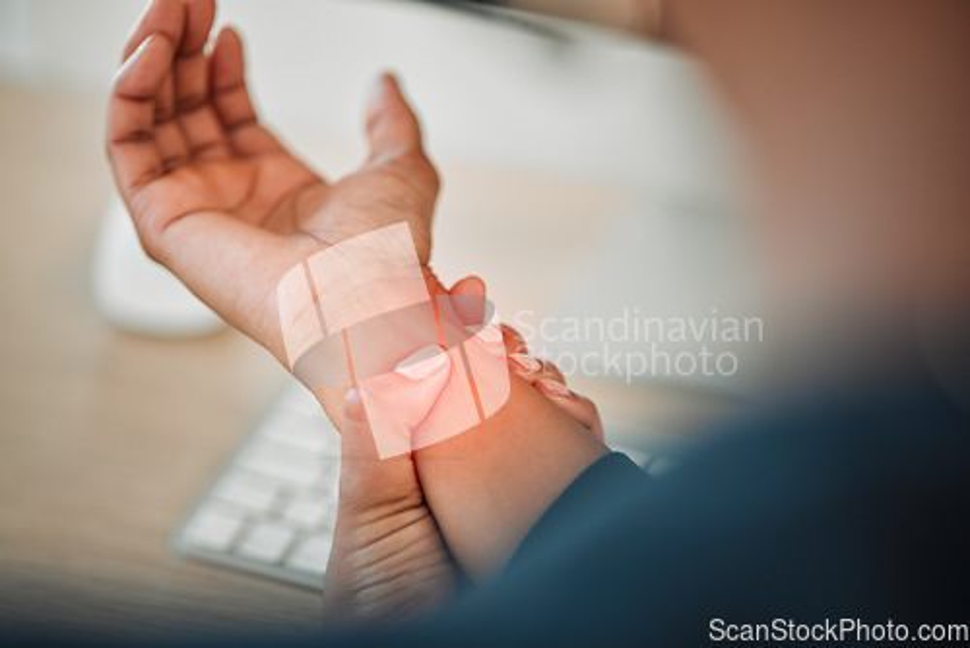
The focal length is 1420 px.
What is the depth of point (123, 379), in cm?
82.2
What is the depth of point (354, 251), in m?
0.692
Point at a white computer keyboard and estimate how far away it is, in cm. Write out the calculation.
Location: (286, 495)
Opposite edges: (181, 522), (666, 460)
Apparent size = √((666 − 181)² + (522 − 460)²) = 489 px
Actual size ≈ 25.0 cm
Distance from the camera = focal length × actual size / apparent size = 1420 × 25.0 / 489 = 72.6 cm
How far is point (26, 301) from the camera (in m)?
0.879
